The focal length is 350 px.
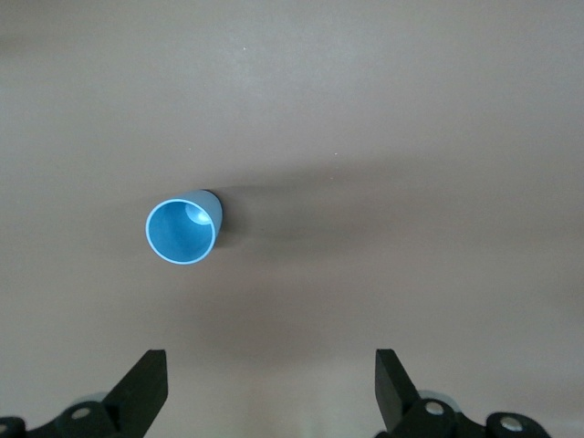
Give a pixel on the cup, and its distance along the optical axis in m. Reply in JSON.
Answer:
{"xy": [185, 229], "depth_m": 0.479}

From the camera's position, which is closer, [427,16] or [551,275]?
[427,16]

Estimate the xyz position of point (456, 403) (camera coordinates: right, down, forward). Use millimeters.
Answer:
(286, 320, 619)

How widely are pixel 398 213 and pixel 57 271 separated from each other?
514 mm

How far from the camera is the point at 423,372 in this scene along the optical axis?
1.965 ft

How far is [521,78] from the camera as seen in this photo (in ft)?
1.471

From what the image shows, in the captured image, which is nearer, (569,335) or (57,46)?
(57,46)

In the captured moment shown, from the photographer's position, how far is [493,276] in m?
0.541

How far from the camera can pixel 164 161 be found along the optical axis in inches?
18.82

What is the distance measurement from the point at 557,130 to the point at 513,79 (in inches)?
3.80

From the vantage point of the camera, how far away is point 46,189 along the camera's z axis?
0.488m

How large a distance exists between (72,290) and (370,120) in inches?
19.98

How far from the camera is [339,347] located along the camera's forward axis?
1.902ft

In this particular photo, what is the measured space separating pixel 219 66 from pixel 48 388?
603 millimetres

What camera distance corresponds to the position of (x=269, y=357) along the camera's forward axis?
0.584 meters

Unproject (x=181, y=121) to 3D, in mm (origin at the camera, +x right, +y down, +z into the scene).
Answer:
(-149, -132, 461)

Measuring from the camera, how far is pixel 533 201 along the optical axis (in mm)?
503
